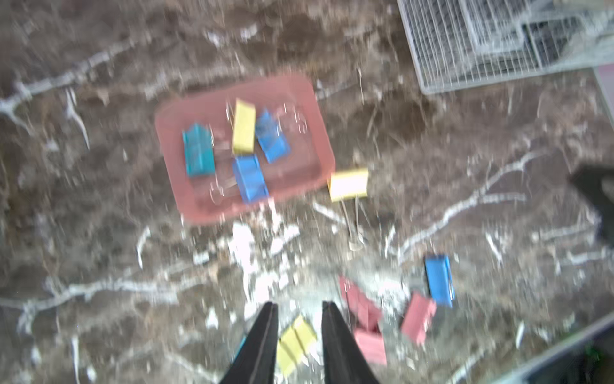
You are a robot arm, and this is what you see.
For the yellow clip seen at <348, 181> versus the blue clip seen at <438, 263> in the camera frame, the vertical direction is up.
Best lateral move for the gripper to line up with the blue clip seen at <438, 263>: right.
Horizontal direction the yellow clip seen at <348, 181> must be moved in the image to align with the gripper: left.
